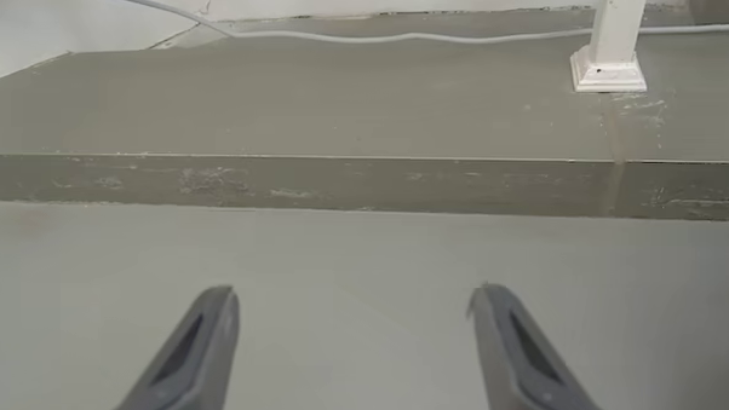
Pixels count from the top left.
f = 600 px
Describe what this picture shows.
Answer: A two-fingered gripper points toward a worn grey ledge, with a light-coloured surface below it and a cable and the foot of a post on top.
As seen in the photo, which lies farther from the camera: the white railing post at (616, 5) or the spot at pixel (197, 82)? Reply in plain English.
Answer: Looks like the spot at pixel (197, 82).
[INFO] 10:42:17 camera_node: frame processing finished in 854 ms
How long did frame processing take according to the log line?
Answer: Frame processing took 854 ms.
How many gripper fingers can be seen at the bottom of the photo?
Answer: Two gripper fingers can be seen.
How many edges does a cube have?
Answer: A cube has 12 edges.
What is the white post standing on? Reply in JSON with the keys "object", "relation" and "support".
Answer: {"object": "white post", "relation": "on", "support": "grey ledge"}
